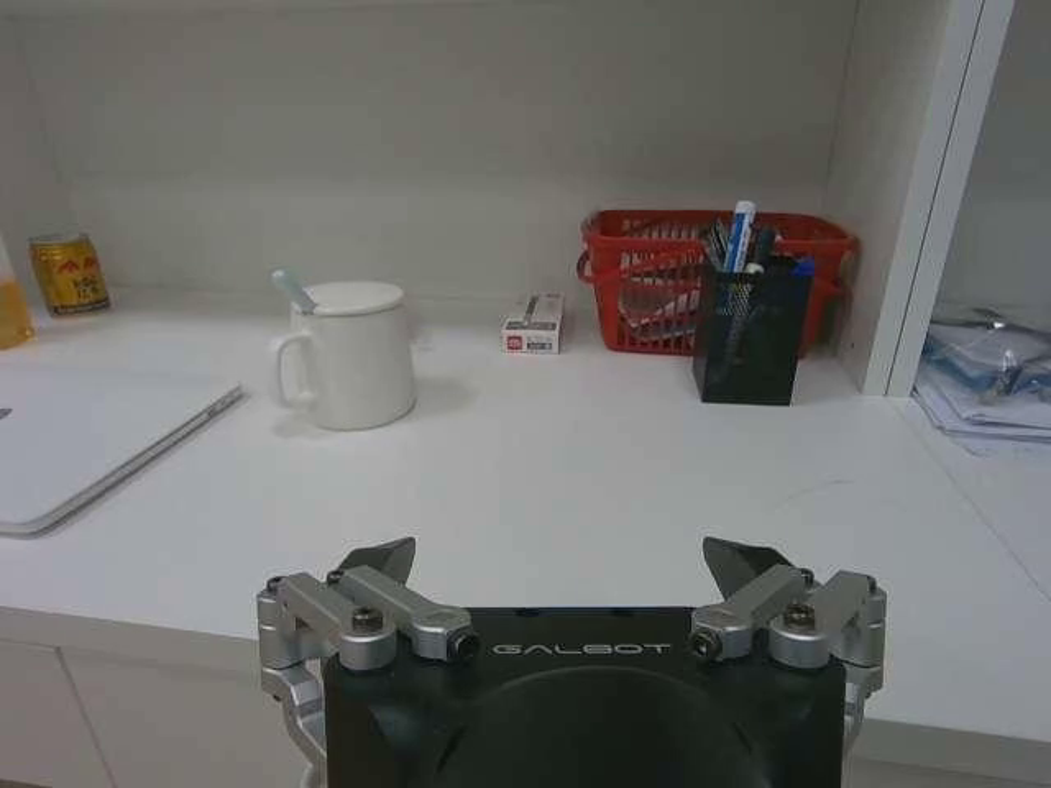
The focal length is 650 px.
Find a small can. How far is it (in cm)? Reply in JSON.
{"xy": [68, 271], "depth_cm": 74.1}
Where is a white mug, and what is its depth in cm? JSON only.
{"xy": [352, 353], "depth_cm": 47.4}
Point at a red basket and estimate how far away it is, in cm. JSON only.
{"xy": [656, 278], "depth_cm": 59.5}
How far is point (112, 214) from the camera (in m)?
0.860
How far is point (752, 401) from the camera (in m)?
0.531
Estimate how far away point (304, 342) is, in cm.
46.9
